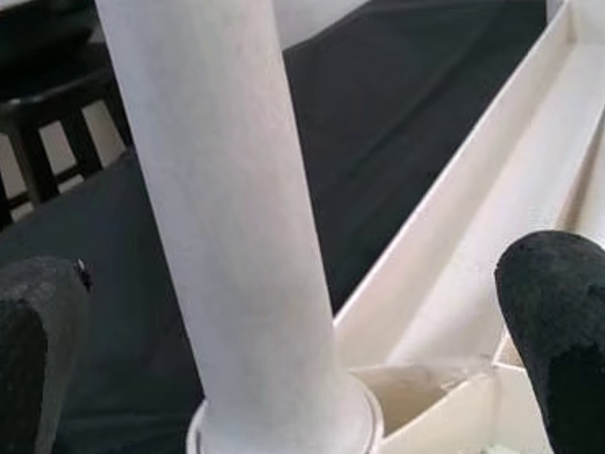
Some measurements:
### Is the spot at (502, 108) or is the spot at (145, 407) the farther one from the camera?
spot at (502, 108)

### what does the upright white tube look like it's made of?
probably plastic

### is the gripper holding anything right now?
no, its dark fingers are open with a white tube standing between them.

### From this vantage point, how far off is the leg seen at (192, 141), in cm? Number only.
15.1

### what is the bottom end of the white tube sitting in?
a round white collar or socket

